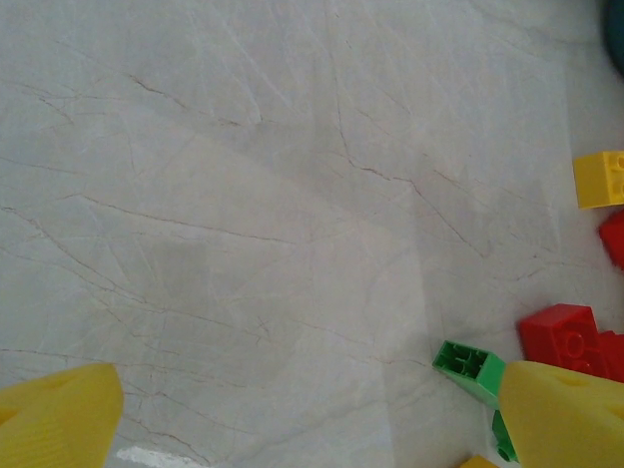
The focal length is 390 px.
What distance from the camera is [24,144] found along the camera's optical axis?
0.148 metres

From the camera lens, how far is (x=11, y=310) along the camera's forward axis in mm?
142

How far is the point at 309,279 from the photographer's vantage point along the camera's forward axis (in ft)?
0.595

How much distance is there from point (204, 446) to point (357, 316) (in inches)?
3.43

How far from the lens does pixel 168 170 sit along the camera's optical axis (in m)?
0.164

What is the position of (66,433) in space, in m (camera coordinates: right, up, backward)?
(-0.047, -0.038, -0.073)

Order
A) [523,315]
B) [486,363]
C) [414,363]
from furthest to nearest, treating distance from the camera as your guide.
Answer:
[523,315], [414,363], [486,363]

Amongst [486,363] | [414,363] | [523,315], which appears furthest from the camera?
[523,315]

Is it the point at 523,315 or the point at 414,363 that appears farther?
the point at 523,315

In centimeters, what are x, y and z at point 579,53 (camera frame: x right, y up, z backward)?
(17.3, 11.7, -25.4)

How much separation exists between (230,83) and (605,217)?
0.798 feet

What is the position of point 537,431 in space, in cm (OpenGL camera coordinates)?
(4.6, -4.1, -8.0)

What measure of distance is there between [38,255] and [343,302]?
0.420ft

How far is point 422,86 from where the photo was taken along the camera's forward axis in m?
0.211

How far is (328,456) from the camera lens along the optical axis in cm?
17.8

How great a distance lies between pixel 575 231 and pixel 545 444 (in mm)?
204

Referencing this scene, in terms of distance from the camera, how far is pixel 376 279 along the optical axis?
193 mm

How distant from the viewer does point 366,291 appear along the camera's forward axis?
0.626ft

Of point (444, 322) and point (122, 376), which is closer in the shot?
point (122, 376)

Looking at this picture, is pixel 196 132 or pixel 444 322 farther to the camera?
pixel 444 322

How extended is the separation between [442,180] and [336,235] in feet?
0.227

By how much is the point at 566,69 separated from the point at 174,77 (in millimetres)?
238

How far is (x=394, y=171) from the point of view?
0.201 meters
